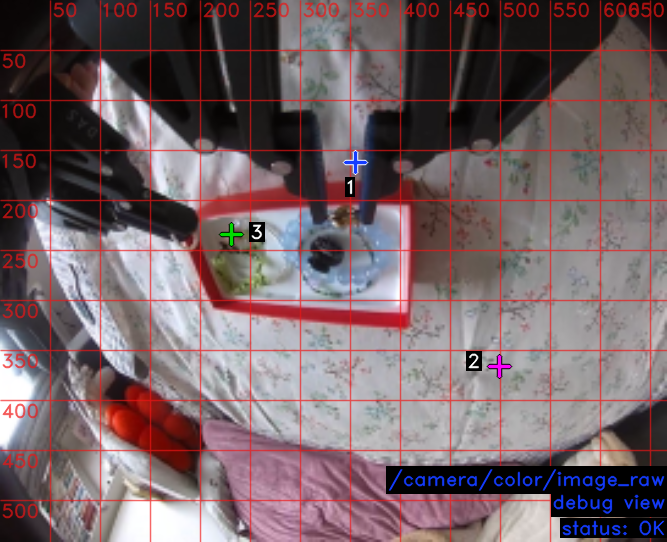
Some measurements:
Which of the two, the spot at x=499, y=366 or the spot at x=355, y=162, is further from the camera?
spot at x=499, y=366
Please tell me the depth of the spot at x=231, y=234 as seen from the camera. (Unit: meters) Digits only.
0.189
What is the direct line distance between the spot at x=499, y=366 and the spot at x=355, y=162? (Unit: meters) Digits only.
0.255
